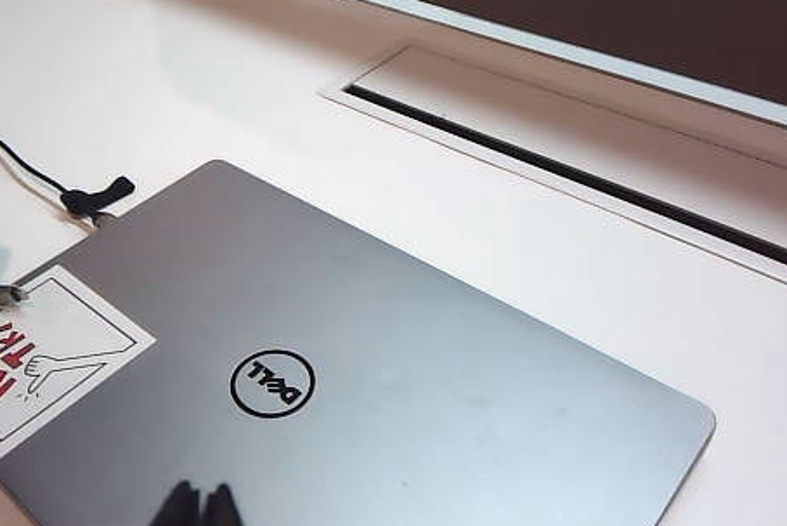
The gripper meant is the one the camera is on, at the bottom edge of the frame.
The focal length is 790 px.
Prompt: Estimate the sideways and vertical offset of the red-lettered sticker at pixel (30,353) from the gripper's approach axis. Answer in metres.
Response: 0.122 metres left, 0.187 metres down.

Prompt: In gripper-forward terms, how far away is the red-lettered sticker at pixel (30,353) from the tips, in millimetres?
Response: About 237 millimetres.

